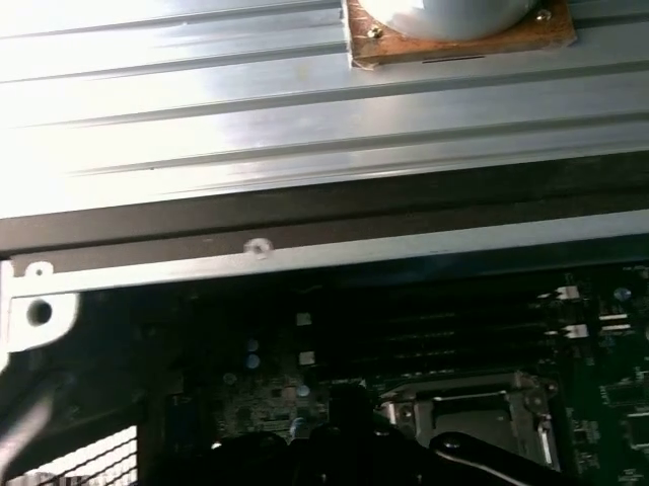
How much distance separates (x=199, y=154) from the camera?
28.1 cm

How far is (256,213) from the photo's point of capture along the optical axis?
89mm

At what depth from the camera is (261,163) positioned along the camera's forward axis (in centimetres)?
27.6

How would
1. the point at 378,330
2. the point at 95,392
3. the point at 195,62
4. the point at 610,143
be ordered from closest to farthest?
the point at 95,392, the point at 378,330, the point at 610,143, the point at 195,62

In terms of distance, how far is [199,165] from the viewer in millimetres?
279

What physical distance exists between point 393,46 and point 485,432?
0.831 feet

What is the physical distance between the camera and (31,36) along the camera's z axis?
0.313 meters

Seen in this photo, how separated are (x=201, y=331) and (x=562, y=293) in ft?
0.659

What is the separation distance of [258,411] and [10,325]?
0.510ft

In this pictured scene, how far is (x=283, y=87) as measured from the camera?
0.288 m

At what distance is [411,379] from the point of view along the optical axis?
22.1cm

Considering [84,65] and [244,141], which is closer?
[244,141]

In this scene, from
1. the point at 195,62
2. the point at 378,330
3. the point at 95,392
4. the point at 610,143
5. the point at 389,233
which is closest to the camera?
the point at 389,233

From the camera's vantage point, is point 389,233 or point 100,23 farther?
point 100,23

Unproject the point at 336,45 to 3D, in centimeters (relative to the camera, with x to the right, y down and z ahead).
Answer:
(0.8, -15.0, 29.4)

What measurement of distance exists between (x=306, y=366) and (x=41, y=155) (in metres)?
0.248

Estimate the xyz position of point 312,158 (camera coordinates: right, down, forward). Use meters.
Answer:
(-0.008, -0.061, 0.275)

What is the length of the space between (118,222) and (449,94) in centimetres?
25.3

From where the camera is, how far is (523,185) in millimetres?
88

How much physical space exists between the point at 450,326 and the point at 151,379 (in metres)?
0.156

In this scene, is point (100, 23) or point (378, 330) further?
point (100, 23)

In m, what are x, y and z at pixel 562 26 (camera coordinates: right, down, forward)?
(0.168, -0.156, 0.280)

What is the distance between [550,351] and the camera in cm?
22.0
